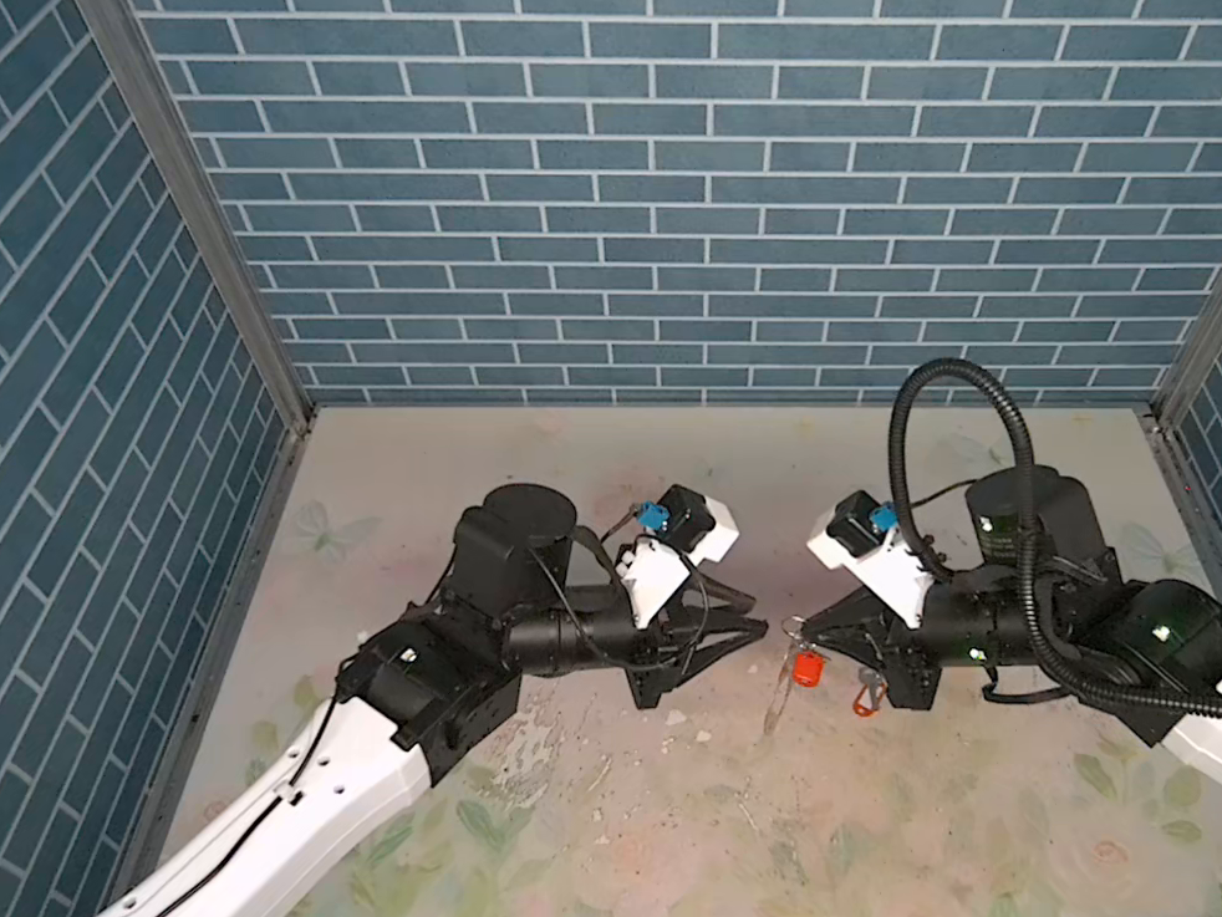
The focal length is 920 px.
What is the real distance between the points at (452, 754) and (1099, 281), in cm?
95.3
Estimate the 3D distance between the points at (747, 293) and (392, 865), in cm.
74.1
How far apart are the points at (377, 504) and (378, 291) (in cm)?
26.1
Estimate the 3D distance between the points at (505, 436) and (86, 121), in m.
0.551
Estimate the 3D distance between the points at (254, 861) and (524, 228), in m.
0.784
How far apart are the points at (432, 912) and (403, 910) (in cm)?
2.8
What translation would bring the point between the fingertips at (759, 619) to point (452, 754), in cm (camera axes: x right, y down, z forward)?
-18.7, 5.9, -13.6
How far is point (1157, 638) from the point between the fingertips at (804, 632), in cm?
26.1
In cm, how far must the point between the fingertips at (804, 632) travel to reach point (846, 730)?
29.4
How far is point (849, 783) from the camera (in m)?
0.911
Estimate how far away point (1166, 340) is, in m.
1.189
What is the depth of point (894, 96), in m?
0.936
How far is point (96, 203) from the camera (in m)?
0.862
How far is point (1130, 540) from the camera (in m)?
1.119
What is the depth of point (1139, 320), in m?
1.165
